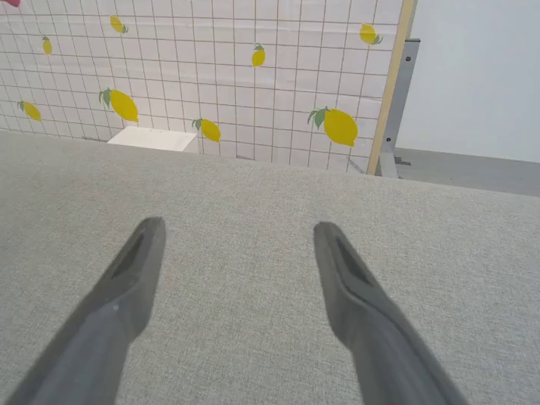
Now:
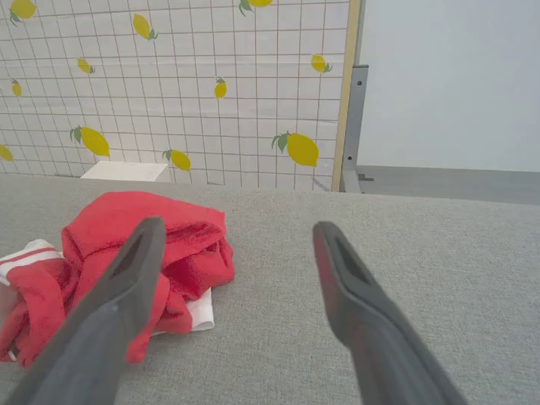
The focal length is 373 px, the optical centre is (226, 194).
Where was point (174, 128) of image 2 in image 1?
[207, 96]
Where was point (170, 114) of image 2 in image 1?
[203, 81]
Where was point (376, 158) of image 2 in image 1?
[417, 141]
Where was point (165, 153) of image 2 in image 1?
[195, 121]
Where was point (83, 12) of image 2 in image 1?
out of view
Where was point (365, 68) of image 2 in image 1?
[416, 42]
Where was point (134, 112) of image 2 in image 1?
[166, 77]
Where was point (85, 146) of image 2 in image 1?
[114, 110]
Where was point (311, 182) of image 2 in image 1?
[346, 162]
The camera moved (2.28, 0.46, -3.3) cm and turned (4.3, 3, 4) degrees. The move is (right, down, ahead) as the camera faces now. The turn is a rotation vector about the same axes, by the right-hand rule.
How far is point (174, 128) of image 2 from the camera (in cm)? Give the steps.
In image 1: (207, 96)
Lens distortion: small
Corrected for the turn = (207, 96) rotated by (-4.3, -3, -4) degrees = (182, 127)
Parallax in x = 182 − 174 = 8 px, too small to triangulate
Estimated depth ≈ 100.5 cm
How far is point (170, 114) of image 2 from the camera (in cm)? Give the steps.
In image 1: (203, 81)
Lens distortion: small
Corrected for the turn = (203, 81) rotated by (-4.3, -3, -4) degrees = (177, 113)
Parallax in x = 177 − 170 = 7 px, too small to triangulate
Estimated depth ≈ 98.6 cm
